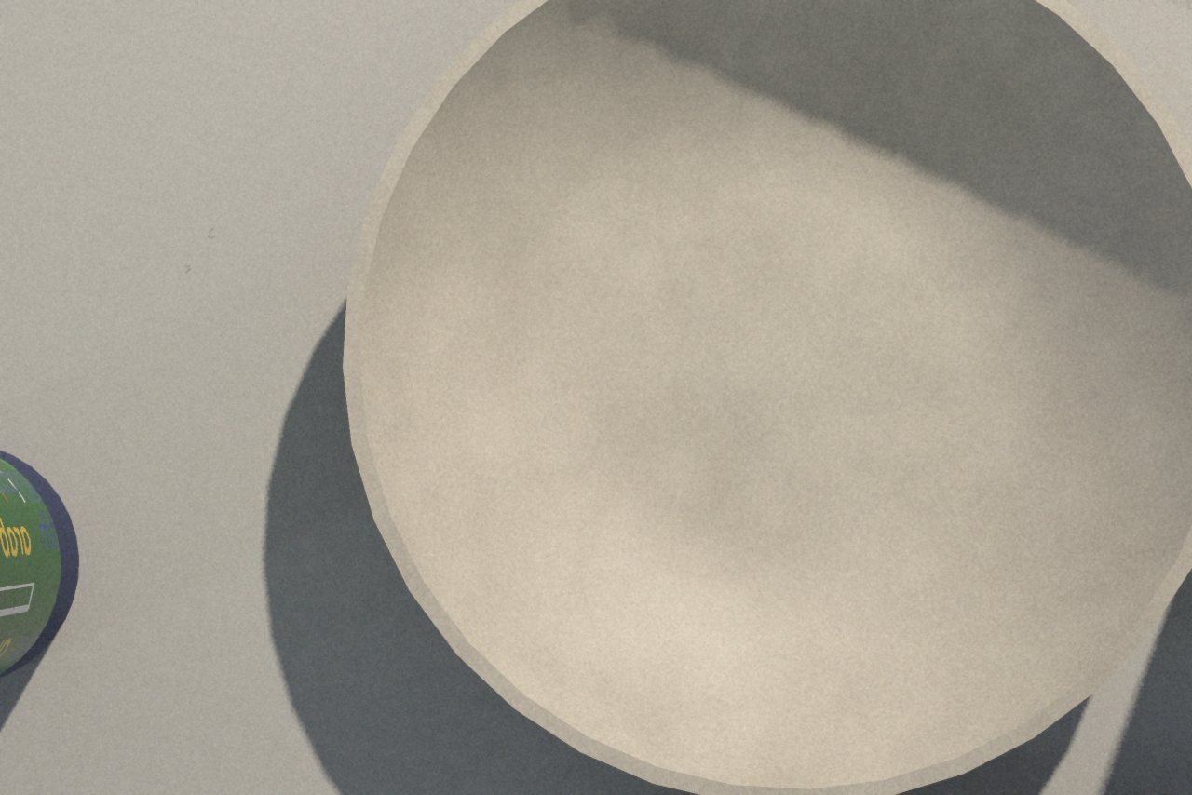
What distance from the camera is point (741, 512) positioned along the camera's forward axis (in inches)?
16.49

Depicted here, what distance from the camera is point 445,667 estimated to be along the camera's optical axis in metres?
0.422

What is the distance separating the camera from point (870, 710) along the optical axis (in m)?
0.400

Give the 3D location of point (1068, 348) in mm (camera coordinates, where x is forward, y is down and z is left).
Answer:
(413, -9, -90)

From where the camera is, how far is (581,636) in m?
0.403

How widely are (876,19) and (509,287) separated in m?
0.085

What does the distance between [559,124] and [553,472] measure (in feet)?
0.217

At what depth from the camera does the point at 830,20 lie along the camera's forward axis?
408 millimetres

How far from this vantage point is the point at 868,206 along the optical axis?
0.422m

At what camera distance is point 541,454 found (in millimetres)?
416

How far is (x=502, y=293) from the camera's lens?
0.414 meters

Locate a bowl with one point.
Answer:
(782, 378)

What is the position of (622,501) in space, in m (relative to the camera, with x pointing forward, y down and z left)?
(0.419, 0.020, -0.005)

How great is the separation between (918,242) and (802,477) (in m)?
0.051

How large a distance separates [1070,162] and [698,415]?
85mm
